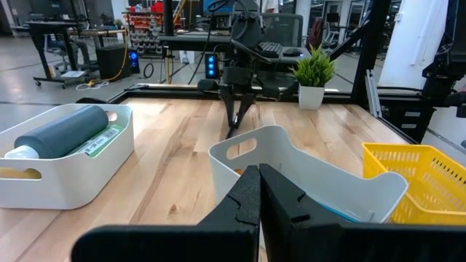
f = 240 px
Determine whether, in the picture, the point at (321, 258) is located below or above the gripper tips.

below

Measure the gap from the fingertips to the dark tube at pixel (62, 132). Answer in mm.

328

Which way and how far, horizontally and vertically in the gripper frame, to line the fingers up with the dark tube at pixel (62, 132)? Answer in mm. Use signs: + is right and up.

(-249, -54)

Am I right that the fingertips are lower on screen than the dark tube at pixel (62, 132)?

yes

